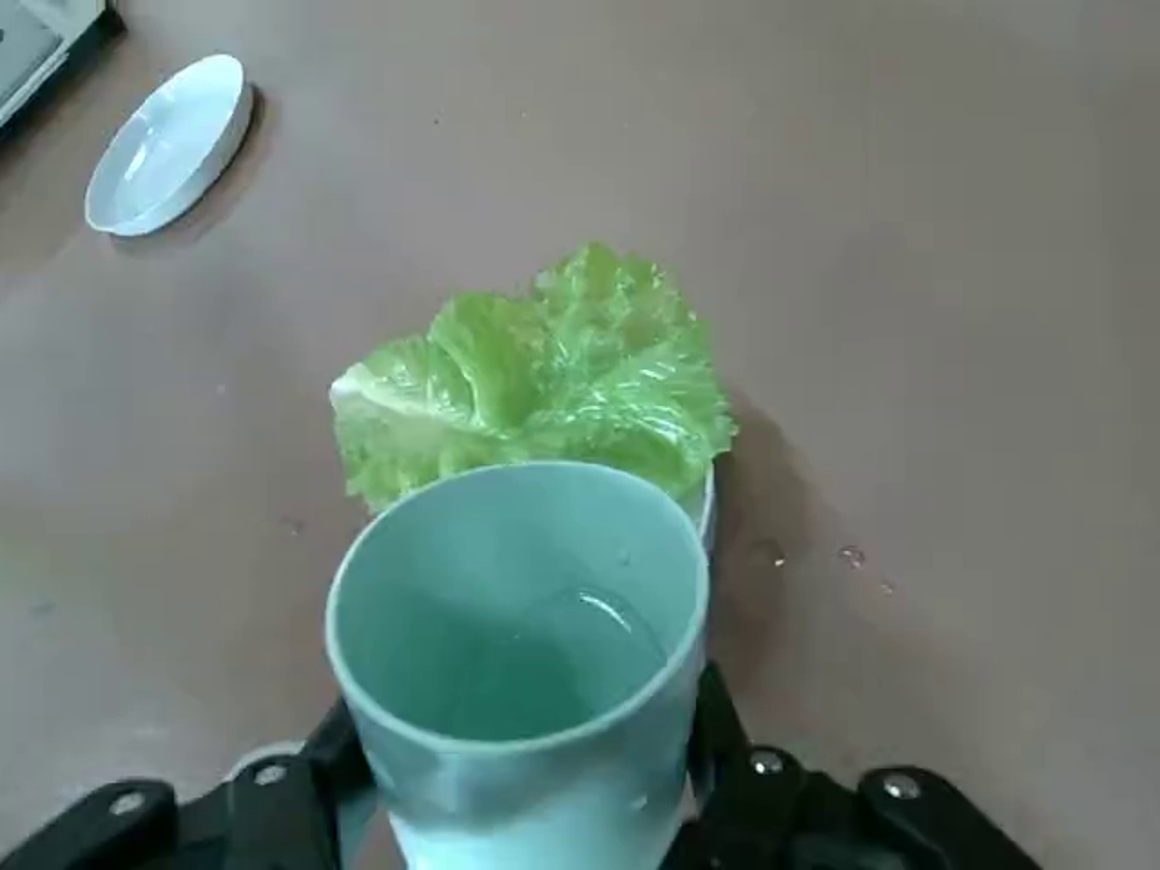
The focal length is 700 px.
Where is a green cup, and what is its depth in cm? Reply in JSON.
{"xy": [517, 611], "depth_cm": 15.0}
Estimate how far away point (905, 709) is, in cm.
21.5
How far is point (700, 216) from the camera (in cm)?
32.7
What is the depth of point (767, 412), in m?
0.27
